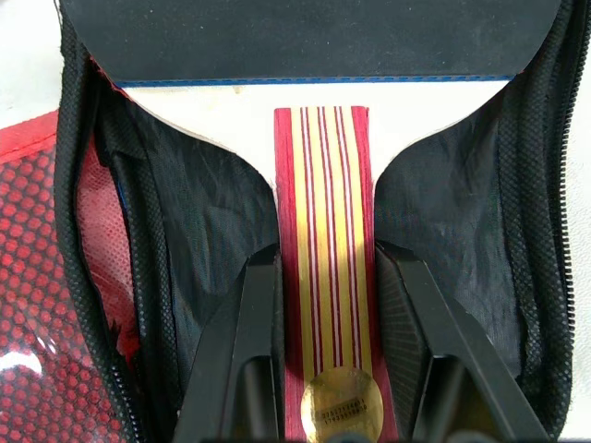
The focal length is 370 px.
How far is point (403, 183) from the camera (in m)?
0.117
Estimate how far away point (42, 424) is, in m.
0.102
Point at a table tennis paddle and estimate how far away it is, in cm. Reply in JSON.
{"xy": [317, 91], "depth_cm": 10.0}
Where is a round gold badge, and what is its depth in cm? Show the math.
Position in the image: (342, 401)
Endpoints: (301, 405), (382, 403)
Size in pixels = √((382 - 301)² + (405 - 403)²) = 81 px
True size ≈ 1.8 cm
Distance from the camera = focal length × true size / size in pixels = 370 × 1.8 / 81 = 8.2 cm
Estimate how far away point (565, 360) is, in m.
0.107
